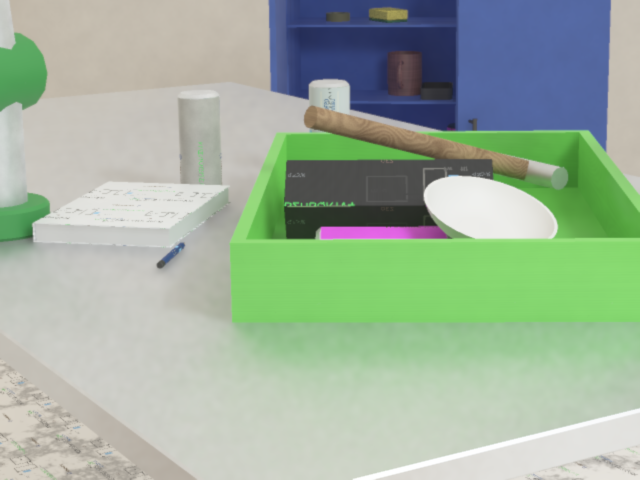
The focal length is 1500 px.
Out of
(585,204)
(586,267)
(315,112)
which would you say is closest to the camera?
(586,267)

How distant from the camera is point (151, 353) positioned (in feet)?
4.227

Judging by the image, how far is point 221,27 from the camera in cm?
521.9

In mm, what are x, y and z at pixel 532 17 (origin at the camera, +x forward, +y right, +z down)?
(3412, 483, -506)

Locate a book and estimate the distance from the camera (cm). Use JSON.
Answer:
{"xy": [133, 214], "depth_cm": 172.1}

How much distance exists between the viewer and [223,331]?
1348 mm

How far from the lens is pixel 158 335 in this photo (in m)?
1.339

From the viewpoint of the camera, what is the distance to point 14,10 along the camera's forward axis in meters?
5.311

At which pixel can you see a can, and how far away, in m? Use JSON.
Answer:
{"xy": [200, 137], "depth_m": 1.876}

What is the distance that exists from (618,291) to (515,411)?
0.260m

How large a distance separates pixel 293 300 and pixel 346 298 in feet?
0.159

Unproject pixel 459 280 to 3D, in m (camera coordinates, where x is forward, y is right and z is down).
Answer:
(1.355, 0.126, 0.037)

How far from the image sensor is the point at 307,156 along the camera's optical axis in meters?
1.931

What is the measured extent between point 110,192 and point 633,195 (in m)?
0.657

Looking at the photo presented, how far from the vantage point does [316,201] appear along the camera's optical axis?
1.568 m

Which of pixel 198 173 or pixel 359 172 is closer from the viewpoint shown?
pixel 359 172

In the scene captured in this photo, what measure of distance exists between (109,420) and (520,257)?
16.25 inches

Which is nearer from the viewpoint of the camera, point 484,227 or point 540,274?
point 540,274

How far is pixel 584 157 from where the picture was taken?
185.8 centimetres
